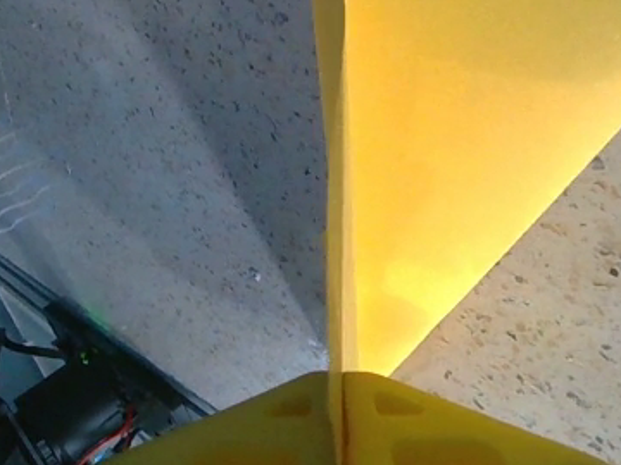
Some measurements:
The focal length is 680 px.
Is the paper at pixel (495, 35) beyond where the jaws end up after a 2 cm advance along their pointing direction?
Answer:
yes
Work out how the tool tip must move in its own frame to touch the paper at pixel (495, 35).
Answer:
right: 2.7 cm, up: 3.9 cm and forward: 4.7 cm
